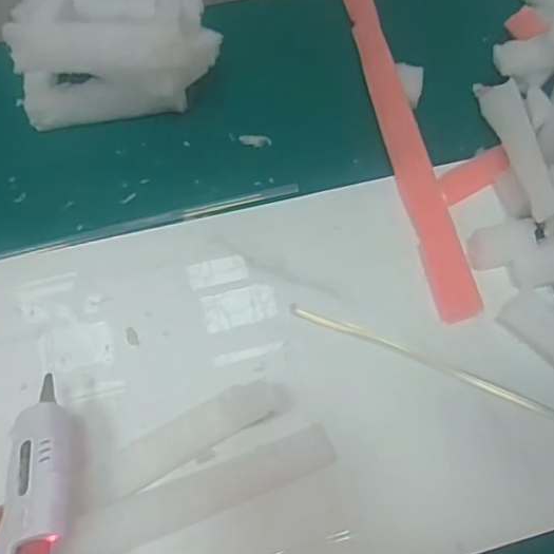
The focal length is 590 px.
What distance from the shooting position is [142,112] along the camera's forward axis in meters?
0.558

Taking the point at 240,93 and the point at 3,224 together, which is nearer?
the point at 3,224

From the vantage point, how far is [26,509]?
0.311m

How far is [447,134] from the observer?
0.553 m

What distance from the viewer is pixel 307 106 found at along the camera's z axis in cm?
56.3

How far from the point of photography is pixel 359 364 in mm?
425

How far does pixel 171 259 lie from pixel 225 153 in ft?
0.402

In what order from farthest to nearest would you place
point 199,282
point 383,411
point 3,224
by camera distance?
1. point 3,224
2. point 199,282
3. point 383,411

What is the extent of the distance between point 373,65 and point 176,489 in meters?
0.411

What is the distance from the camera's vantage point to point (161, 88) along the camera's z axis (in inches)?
20.08

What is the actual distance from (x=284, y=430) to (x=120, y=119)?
327 millimetres

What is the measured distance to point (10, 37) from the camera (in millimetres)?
484

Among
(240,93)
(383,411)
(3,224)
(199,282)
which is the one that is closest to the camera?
(383,411)

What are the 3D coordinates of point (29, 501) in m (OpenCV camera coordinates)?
(-0.131, 0.119, 0.313)

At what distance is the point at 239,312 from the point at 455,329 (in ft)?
0.531

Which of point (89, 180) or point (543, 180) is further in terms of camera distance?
point (89, 180)

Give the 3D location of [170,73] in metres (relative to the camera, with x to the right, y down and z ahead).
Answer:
(-0.086, -0.164, 0.502)

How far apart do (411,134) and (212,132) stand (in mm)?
178

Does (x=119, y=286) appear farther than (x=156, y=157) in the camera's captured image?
No

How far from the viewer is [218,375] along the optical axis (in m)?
0.421

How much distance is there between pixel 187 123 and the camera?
559 millimetres

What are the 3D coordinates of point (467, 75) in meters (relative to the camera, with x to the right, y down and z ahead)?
(0.185, -0.194, 0.582)

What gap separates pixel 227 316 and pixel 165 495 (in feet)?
0.443
